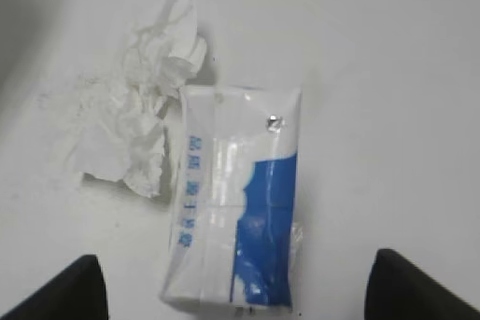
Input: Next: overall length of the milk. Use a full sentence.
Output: In real life, the milk is about 5.8 centimetres long.
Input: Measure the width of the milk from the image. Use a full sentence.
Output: The milk has a width of 3.1 centimetres.
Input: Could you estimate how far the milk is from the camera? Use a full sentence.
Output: In camera coordinates, the milk has a depth of 11.6 centimetres.
